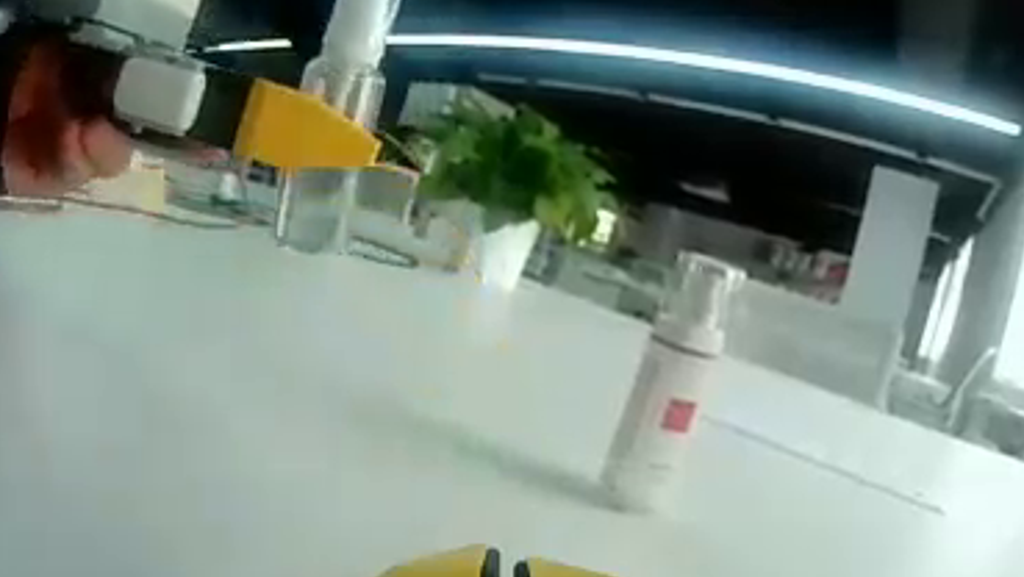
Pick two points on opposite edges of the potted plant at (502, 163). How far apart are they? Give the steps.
True span ≈ 26.2 cm
Edge pixels: (462, 103), (547, 230)
Span in the image = √((547 − 462)² + (230 − 103)²) = 153 px
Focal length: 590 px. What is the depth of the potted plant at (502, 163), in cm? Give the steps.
Distance = focal length × true span / span in the image = 590 × 26.2 / 153 = 101.0 cm
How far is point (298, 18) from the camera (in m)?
4.610
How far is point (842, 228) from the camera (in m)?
4.869
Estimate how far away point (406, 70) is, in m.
5.383
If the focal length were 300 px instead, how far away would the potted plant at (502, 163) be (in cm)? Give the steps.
Distance = focal length × true span / span in the image = 300 × 26.2 / 153 = 51.4 cm
